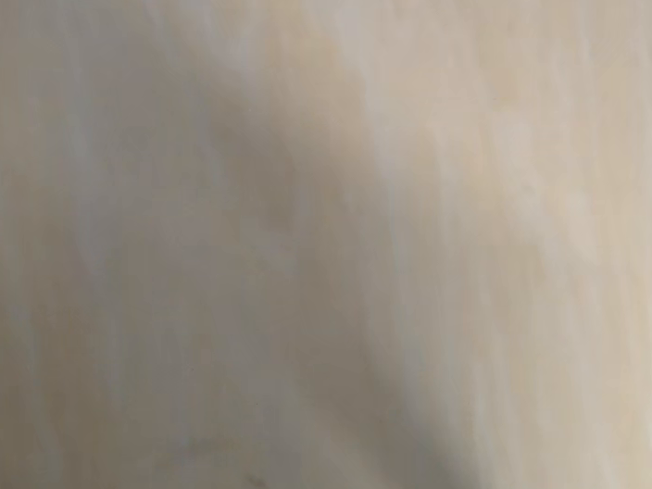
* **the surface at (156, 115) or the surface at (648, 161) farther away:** the surface at (648, 161)
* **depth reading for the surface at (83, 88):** 0.084 m
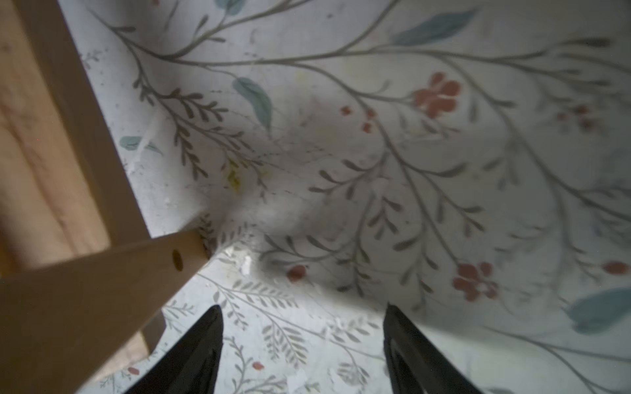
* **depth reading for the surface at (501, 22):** 0.077 m
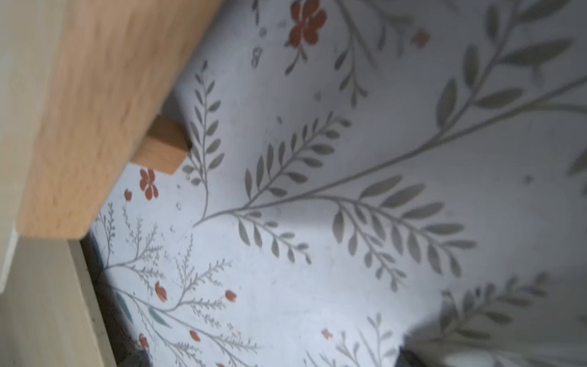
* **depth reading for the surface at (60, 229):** 0.091 m
